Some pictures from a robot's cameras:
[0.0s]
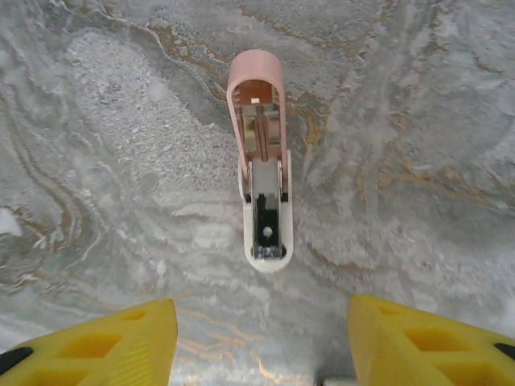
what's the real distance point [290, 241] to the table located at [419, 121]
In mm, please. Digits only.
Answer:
99
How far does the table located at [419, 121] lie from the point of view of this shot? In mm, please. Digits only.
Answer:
176
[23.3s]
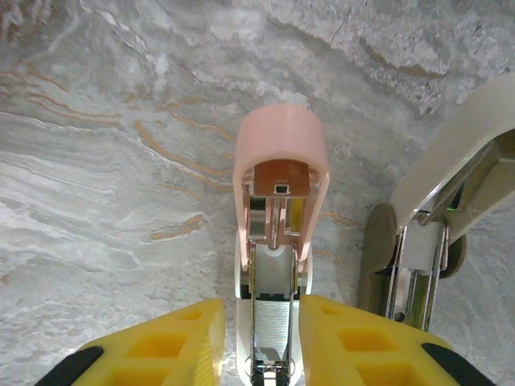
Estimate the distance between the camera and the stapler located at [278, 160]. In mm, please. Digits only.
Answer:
70
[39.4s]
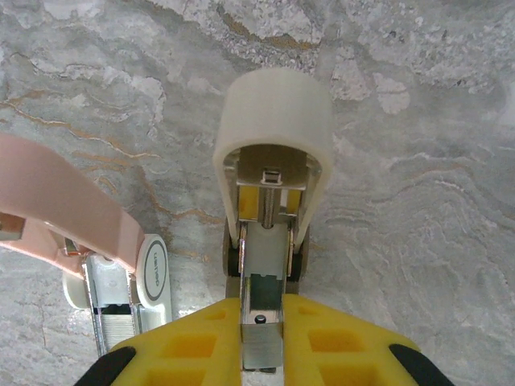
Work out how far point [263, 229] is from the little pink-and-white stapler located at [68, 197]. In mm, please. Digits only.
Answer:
55
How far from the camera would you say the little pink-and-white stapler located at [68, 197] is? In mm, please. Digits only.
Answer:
68
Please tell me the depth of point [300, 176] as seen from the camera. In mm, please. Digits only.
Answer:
60
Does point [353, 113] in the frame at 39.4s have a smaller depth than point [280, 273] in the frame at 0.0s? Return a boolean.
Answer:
true
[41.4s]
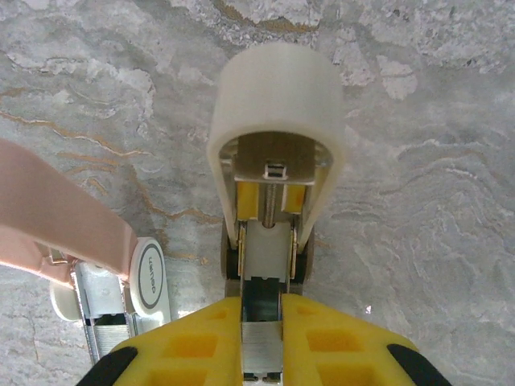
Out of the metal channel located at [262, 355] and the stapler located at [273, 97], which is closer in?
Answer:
stapler
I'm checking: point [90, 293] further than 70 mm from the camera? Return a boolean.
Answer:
true
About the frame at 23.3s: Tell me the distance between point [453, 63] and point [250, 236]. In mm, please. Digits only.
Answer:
118
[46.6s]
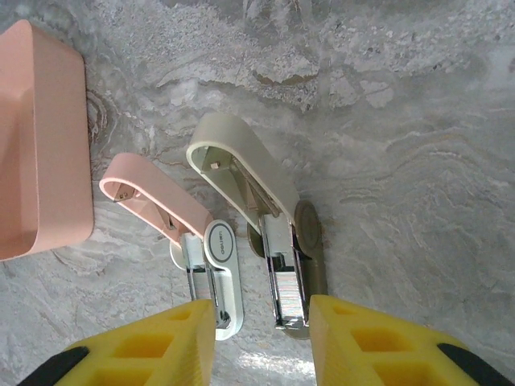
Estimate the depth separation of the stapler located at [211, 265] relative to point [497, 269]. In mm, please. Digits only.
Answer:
47
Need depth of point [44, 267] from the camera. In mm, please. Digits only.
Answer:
286
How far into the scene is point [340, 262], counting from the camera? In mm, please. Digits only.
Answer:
150
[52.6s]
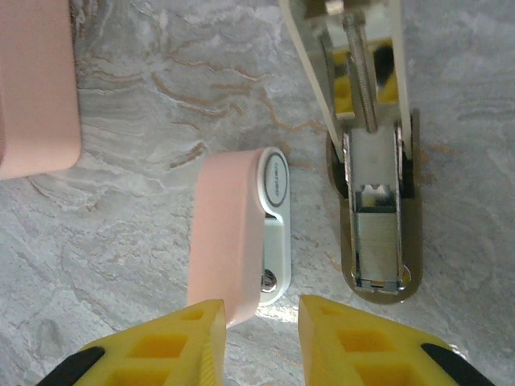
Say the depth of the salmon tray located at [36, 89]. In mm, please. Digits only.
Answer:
168
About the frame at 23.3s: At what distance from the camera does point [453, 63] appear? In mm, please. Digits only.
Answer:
136
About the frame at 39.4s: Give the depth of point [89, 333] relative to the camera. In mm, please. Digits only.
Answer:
130
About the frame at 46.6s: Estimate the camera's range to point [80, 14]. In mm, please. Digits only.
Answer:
278
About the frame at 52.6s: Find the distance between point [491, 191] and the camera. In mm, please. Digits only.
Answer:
101
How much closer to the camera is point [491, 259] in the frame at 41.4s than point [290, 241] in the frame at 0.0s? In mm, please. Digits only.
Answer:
60
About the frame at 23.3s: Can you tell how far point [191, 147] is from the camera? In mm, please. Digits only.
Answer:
135
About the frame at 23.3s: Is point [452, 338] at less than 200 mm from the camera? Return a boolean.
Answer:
true
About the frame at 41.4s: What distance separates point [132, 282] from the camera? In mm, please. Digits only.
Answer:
91
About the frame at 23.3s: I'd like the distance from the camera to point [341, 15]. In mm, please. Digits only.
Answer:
137
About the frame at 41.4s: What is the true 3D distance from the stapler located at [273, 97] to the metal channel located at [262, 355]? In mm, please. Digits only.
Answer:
85
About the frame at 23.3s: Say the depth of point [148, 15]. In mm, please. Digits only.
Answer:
137
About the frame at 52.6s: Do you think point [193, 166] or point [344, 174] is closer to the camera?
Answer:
point [344, 174]
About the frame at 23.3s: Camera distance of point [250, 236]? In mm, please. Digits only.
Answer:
99
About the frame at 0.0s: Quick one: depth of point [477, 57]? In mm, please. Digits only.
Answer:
173
